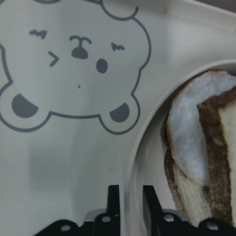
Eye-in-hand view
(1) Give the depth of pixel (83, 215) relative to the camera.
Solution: Around 18.0 cm.
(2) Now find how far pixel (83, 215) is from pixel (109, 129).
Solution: Around 7.1 cm.
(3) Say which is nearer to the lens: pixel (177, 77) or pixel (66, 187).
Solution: Pixel (66, 187).
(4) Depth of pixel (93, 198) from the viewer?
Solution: Around 18.3 cm.
